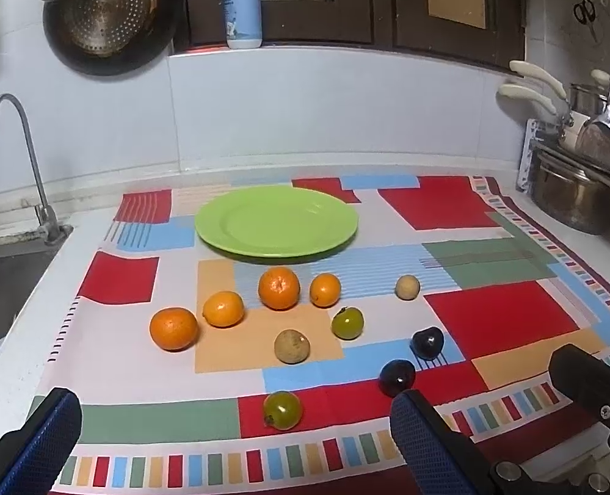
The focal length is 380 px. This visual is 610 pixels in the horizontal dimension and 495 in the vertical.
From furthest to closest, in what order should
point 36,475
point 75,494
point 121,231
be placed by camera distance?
point 121,231
point 75,494
point 36,475

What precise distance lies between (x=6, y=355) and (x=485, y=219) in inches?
27.43

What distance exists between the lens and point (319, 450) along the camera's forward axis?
22.9cm

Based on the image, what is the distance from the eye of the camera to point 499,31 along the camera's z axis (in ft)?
2.139

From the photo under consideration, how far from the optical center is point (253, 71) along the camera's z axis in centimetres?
55.6

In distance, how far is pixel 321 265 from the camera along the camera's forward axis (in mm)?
437

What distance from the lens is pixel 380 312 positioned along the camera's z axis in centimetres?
36.5

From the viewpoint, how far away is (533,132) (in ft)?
2.194

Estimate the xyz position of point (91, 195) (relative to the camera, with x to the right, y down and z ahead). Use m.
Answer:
(-0.366, -0.099, 0.574)

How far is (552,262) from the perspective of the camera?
0.480 metres

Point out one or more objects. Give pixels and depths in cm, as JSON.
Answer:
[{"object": "green plate", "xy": [277, 222], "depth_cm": 52.2}, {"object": "patchwork cloth", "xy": [485, 310], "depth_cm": 37.3}, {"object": "soap bottle", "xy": [242, 2], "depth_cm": 49.9}]

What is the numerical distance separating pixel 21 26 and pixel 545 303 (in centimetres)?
86.2

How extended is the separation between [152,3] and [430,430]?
0.583 meters

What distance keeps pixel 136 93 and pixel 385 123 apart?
430 mm

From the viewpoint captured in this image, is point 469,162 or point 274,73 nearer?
point 274,73

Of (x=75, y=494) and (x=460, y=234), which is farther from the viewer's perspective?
(x=460, y=234)

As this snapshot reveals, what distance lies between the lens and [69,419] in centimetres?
8.1

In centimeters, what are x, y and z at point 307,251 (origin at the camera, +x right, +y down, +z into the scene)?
(0.3, 0.5, 42.6)
